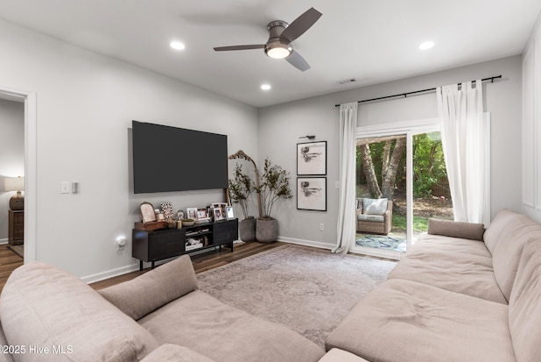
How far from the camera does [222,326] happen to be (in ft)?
4.45

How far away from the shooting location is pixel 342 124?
15.0 ft

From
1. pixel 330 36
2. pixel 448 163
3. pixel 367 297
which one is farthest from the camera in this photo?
pixel 448 163

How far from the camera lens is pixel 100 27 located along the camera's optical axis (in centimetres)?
275

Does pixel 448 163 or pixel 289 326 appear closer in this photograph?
pixel 289 326

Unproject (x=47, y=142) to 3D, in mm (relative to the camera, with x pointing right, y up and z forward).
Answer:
(-2355, 408, 2928)

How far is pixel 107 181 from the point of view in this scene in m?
3.40

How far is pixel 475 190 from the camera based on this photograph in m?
3.48

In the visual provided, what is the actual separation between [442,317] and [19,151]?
22.4 ft

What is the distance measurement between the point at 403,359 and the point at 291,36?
7.97 feet

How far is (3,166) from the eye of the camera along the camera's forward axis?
503 cm

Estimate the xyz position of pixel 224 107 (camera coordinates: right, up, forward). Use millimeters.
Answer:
(-829, 1333, 4964)

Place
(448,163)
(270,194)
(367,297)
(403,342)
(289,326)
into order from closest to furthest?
1. (403,342)
2. (367,297)
3. (289,326)
4. (448,163)
5. (270,194)

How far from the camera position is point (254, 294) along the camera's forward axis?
9.50 ft

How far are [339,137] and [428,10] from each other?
242cm

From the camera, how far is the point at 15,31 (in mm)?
2706

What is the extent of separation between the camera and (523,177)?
10.6 ft

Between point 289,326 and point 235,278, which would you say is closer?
point 289,326

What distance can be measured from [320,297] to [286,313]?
0.48 meters

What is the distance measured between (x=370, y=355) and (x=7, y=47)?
389cm

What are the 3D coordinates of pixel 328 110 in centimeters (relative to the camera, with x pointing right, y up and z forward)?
(103, 125, 481)

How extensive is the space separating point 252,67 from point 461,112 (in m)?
2.82
